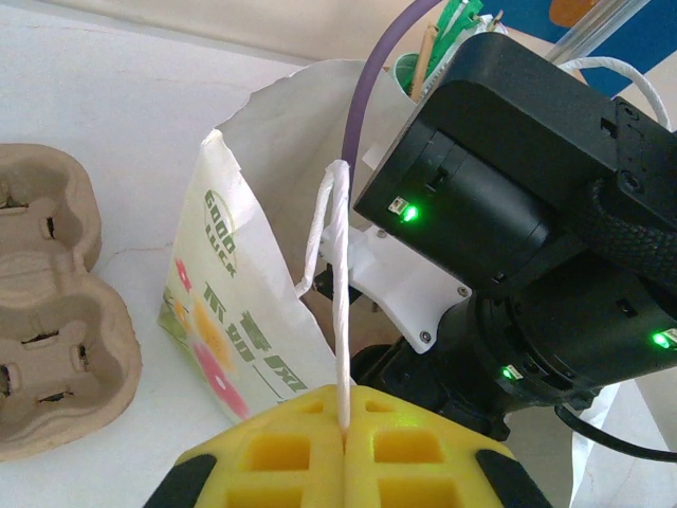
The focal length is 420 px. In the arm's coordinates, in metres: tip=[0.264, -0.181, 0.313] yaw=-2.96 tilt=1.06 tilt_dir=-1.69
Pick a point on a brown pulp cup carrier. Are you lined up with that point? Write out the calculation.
Brown pulp cup carrier: at (69, 346)
Spot straight below the gripper: (168, 473)
Offset right in the picture ~ -0.089 m
Offset up in the picture ~ 0.077 m
Picture right, in the arm's axes = (cos(yaw), sin(yaw)) = (cos(-2.96), sin(-2.96)) = (-0.984, -0.181)
Picture up, in the arm's axes = (-sin(yaw), cos(yaw)) = (0.181, -0.984)
Move = offset right * picture right + offset up * picture up = -0.089 * (-0.984, -0.181) + 0.077 * (0.181, -0.984) = (0.102, -0.060) m
Target = tip + move = (0.264, -0.181) + (0.102, -0.060) = (0.366, -0.241) m
Length of the move = sqrt(0.102**2 + (-0.060)**2) = 0.118 m
Lined up (within 0.02 m)? 0.118 >= 0.02, so no
